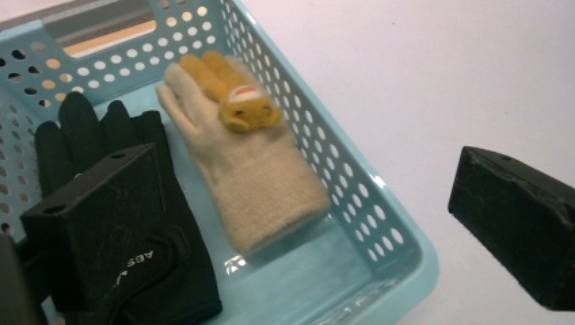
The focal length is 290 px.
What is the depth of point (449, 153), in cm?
25.7
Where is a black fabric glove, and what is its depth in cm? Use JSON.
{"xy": [164, 291], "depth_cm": 18.1}
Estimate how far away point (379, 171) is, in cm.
25.0
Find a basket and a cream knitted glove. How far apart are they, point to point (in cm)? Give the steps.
Basket: pixel (347, 272), depth ~ 20.7 cm
Cream knitted glove: pixel (269, 191), depth ~ 19.3 cm
Gap in the image plane ~ 8.1 cm
Depth gap = 20.7 - 19.3 = 1.4 cm
Straight-line distance = sqrt(gap in the image plane**2 + depth gap**2) = sqrt(8.1**2 + 1.4**2) = 8.2 cm
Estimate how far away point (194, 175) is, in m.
0.244
